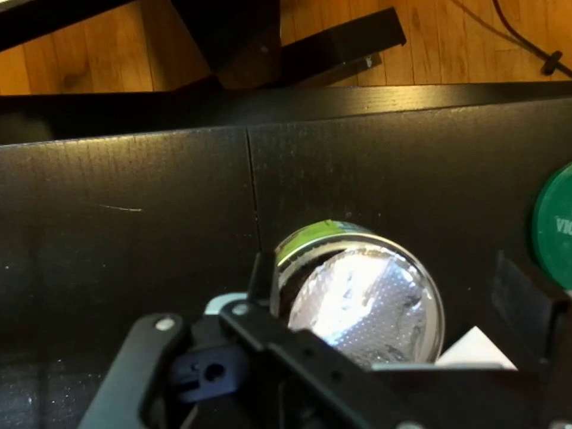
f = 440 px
The image puts the can at x=366, y=301 at a depth of 7 inches.
From where the picture was taken, the point at x=100, y=171 is about 10 inches away.
Measured from the camera, the point at x=413, y=295 is 7 inches away.
The Euclidean distance from the point at x=478, y=42 to the can at x=366, y=301 measures 38 inches.
Of the point at x=547, y=79 and the point at x=508, y=155, the more remote from the camera is the point at x=547, y=79.
Relative to the camera, the point at x=478, y=42 sits at a depth of 38 inches.
